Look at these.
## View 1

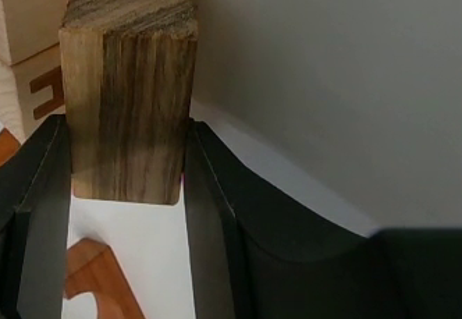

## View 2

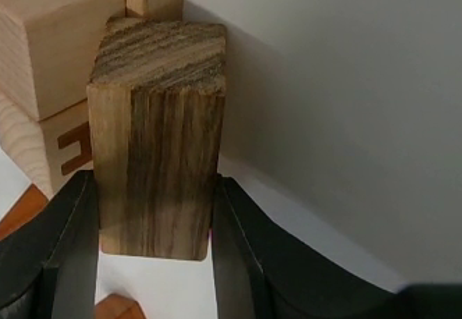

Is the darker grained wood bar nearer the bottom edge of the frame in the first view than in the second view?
no

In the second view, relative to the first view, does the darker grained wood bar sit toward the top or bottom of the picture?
bottom

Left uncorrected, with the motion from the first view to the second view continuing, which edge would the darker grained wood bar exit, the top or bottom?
bottom

